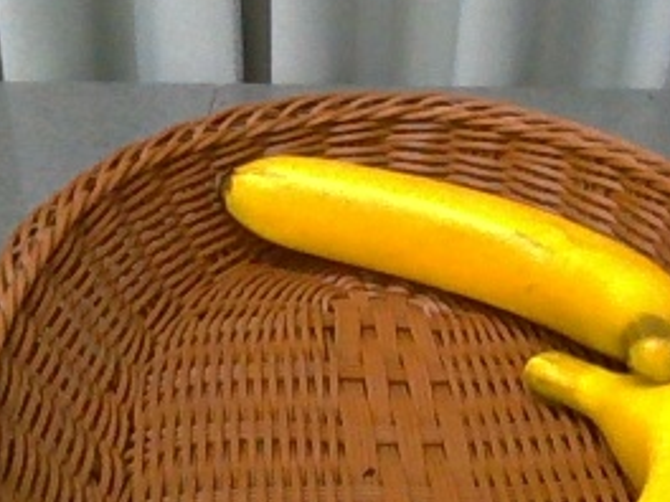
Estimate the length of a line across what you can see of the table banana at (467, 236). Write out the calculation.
Actual span ≈ 3.9 cm
Endpoints: (447, 291), (483, 193)
Span in pixels = √((483 − 447)² + (291 − 193)²) = 104 px
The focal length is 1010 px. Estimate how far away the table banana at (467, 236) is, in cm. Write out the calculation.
Distance from the camera = focal length × actual span / span in pixels = 1010 × 3.9 / 104 = 37.9 cm
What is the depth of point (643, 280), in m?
0.329
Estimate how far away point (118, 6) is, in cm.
65.9
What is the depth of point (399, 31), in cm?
67.0
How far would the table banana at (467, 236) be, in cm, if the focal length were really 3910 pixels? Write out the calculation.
Distance from the camera = focal length × actual span / span in pixels = 3910 × 3.9 / 104 = 146.6 cm
